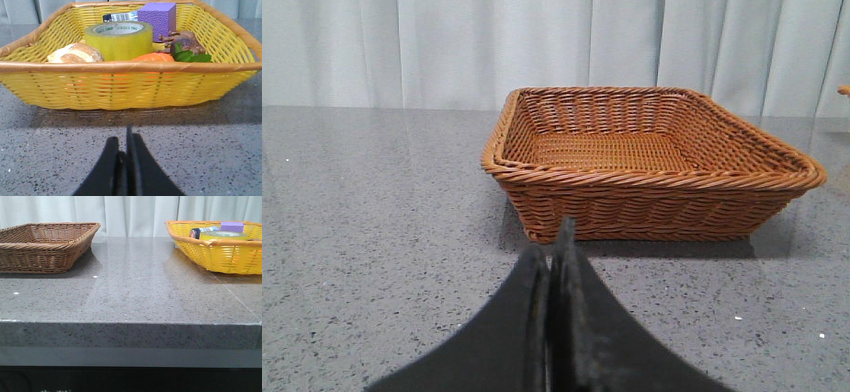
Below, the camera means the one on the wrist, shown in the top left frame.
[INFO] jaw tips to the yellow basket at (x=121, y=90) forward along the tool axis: 15.5cm
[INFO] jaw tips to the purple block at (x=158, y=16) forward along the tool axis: 41.9cm
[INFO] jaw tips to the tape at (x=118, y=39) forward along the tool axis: 30.1cm
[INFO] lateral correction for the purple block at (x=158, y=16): right: 6.4cm
